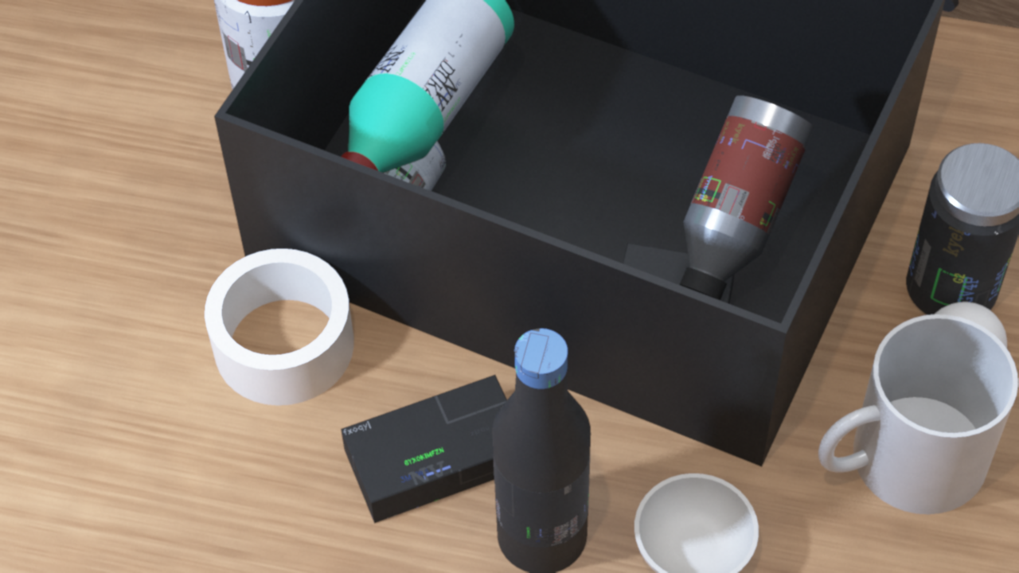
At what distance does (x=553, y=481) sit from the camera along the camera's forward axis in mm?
1241

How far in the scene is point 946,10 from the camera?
2606 mm

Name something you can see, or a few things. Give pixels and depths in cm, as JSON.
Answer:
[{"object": "bottle", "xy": [425, 80], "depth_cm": 141.6}]

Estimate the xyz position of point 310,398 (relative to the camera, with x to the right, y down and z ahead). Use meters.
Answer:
(-0.138, 0.077, 1.423)

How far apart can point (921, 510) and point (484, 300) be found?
322mm

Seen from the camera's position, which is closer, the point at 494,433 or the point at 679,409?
the point at 494,433

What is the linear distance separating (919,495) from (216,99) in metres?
0.610

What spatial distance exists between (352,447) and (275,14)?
31.6 centimetres

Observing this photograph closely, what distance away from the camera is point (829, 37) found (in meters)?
1.473

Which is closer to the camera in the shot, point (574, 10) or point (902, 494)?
point (902, 494)

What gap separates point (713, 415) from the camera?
53.65 inches

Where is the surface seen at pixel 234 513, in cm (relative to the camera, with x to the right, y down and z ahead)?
(-18.4, 15.2, 137.6)

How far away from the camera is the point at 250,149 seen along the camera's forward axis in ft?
4.459

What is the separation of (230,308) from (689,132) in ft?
1.218

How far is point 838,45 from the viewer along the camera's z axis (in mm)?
1476

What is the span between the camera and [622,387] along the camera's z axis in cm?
138.8

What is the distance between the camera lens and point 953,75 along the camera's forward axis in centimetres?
157.3

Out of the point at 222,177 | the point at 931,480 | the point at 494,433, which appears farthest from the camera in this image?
the point at 222,177
